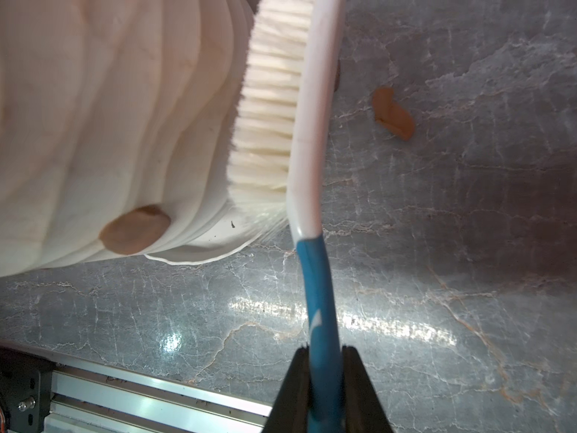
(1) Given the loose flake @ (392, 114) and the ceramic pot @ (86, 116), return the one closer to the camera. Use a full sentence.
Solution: Comparing the loose flake @ (392, 114) and the ceramic pot @ (86, 116), the smaller distance from the camera belongs to the ceramic pot.
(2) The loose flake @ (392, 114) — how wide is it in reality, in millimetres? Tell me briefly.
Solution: The loose flake @ (392, 114) measures 20 millimetres across.
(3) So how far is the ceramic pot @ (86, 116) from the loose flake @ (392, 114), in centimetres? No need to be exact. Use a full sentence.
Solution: From the ceramic pot @ (86, 116) to the loose flake @ (392, 114) it is 18 centimetres.
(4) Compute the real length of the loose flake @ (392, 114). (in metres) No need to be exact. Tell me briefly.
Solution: End to end, the loose flake @ (392, 114) spans about 0.04 metres.
